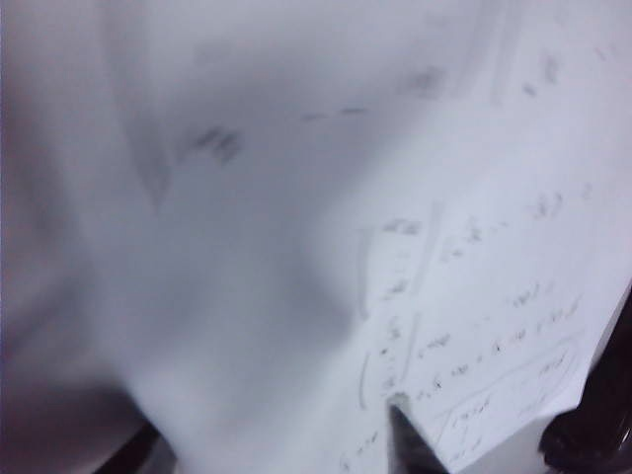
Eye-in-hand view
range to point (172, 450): 10 cm
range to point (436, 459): 8 cm
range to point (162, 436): 9 cm
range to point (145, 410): 9 cm
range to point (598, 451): 26 cm
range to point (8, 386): 7 cm
